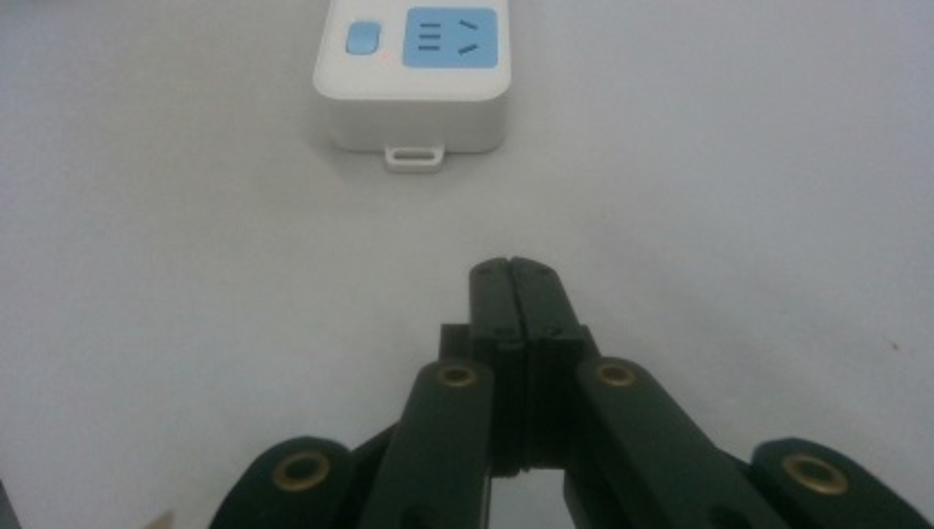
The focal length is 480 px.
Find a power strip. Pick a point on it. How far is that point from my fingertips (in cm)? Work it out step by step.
Where the fingertips would meet: at (504, 292), depth ≈ 11.2 cm
Power strip: at (413, 71), depth ≈ 16.9 cm
Ahead = object depth - fingertip depth = 16.9 - 11.2 = 5.7 cm
Right of the fingertips ≈ -2.8 cm
Down from the fingertips ≈ -7.5 cm
Straight-line distance = sqrt(ahead^2 + right^2 + down^2) = sqrt(5.7^2 + (-2.8)^2 + (-7.5)^2) = 9.8 cm
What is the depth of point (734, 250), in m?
0.169
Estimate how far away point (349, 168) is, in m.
0.184
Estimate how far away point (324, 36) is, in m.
0.179
